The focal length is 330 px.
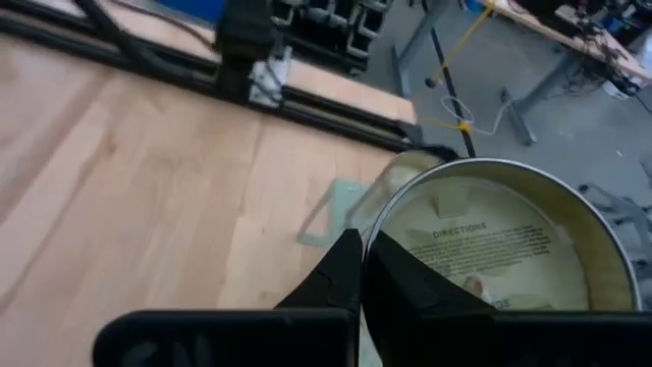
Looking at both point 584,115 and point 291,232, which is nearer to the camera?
point 291,232

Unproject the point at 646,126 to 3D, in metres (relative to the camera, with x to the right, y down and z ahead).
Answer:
(3.768, -0.691, 3.834)

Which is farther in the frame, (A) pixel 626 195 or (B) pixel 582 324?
(A) pixel 626 195

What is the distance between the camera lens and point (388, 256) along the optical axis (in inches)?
3.24

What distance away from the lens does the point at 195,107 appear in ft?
1.709

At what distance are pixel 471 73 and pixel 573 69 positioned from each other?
784 millimetres

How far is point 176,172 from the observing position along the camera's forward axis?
0.444 m

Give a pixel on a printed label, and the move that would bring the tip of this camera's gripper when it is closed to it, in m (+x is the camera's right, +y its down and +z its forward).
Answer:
(500, 245), offset (0.057, 0.005, 0.017)

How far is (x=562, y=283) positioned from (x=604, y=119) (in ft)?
14.902

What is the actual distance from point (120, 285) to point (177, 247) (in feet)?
0.226

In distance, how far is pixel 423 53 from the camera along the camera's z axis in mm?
2951

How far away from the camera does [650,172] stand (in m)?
3.077

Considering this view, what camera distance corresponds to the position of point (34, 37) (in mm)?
479

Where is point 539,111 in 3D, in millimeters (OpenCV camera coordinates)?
(1998, -696, 3062)

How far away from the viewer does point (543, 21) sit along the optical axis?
6.574ft

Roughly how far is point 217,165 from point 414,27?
10.382ft

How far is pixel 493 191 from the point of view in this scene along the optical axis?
0.129 metres

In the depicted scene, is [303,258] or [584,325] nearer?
[584,325]
